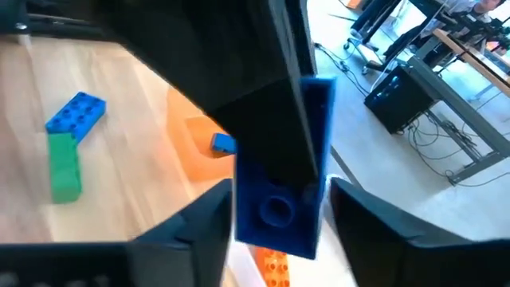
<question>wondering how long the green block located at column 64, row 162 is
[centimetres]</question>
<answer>I'd put the green block located at column 64, row 162 at 7.1 centimeters.</answer>
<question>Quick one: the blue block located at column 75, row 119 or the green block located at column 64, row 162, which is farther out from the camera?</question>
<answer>The blue block, by depth.</answer>
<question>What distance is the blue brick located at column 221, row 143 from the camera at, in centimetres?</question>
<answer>Close to 35.7 centimeters.</answer>
